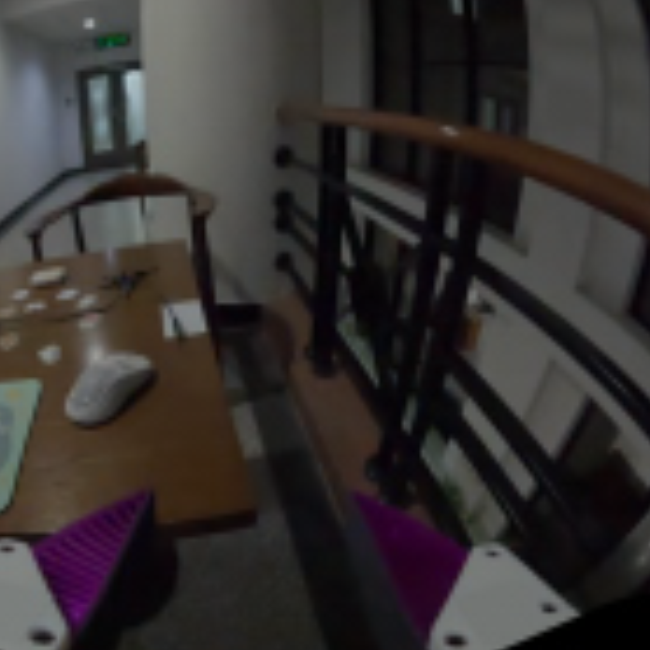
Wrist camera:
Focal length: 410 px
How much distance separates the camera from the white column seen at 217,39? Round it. Roughly 1.32 m
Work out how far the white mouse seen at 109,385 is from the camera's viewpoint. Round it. Roughly 0.40 m
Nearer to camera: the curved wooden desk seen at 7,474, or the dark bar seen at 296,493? The curved wooden desk
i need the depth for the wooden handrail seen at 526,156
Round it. Roughly 0.41 m
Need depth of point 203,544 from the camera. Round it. Roughly 1.06 m
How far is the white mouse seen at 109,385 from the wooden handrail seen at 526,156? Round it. Roughly 0.55 m
